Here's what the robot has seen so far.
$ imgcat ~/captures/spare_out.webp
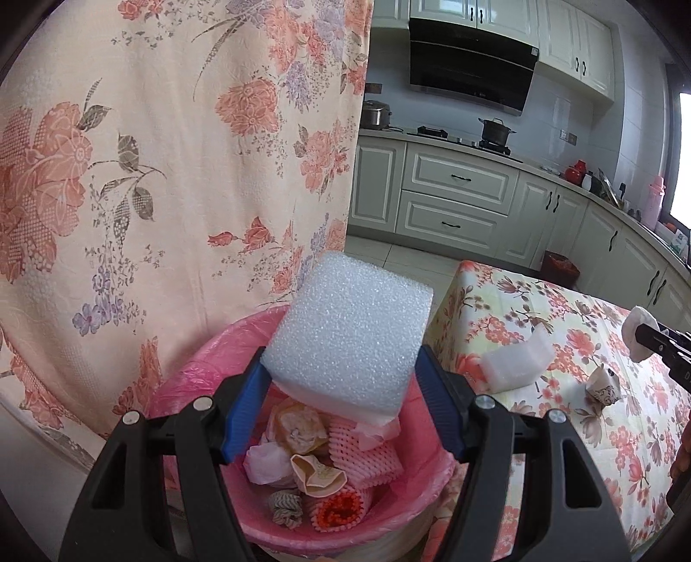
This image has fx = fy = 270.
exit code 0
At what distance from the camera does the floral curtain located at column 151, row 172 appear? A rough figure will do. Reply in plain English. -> Approximately 16 centimeters.
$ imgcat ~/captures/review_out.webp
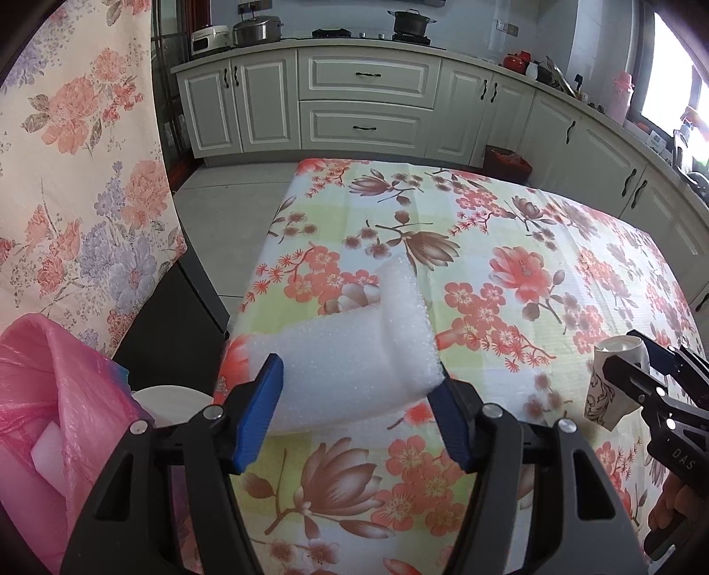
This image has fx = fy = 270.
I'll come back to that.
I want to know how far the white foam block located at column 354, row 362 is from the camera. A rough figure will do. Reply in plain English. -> 11 centimeters or so.
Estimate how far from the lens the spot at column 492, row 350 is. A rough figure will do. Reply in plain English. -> The camera is 19 centimeters from the spot at column 492, row 350.
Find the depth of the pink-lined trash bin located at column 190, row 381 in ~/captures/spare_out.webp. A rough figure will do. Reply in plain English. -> 20 centimeters from the camera.
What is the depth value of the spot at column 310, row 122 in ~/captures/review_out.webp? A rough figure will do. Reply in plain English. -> About 131 centimeters.
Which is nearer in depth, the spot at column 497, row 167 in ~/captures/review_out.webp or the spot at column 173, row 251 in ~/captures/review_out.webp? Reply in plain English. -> That would be the spot at column 173, row 251 in ~/captures/review_out.webp.
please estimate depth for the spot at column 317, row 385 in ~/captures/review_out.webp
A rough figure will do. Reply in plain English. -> About 11 centimeters.
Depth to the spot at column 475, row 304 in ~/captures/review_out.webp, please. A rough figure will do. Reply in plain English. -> That's 21 centimeters.
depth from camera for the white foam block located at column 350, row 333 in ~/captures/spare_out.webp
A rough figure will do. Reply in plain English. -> Roughly 11 centimeters from the viewpoint.
